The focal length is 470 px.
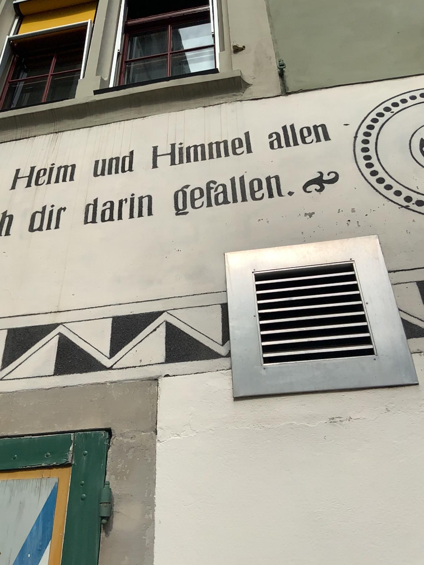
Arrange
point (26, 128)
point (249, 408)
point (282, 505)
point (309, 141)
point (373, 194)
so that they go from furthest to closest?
point (26, 128) > point (309, 141) > point (373, 194) > point (249, 408) > point (282, 505)

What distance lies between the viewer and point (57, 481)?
4.84 ft

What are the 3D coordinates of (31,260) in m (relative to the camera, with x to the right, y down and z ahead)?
(-0.74, -0.07, 1.95)

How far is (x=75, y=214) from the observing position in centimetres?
204

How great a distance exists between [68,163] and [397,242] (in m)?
1.50

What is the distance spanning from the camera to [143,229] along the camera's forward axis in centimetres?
192

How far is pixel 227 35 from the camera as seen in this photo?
262cm

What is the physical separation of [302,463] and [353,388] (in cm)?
27

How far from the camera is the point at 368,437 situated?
1364mm

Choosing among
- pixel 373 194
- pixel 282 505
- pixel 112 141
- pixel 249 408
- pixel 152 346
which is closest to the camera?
pixel 282 505

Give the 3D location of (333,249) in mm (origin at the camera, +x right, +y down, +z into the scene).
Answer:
(444, -99, 1713)

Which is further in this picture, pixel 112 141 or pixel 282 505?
pixel 112 141

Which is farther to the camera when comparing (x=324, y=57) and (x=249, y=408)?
(x=324, y=57)

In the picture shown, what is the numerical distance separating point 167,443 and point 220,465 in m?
0.18

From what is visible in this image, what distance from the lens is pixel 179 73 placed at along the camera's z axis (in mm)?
2850

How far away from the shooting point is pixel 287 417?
56.5 inches

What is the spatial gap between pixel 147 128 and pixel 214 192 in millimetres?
571

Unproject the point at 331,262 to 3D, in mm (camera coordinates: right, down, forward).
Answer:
(436, -51, 1710)

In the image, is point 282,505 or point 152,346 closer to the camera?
point 282,505

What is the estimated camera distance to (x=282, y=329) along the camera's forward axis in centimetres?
162

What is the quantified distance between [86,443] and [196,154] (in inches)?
50.0

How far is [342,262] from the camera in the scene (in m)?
1.70

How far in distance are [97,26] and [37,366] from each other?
7.18 feet
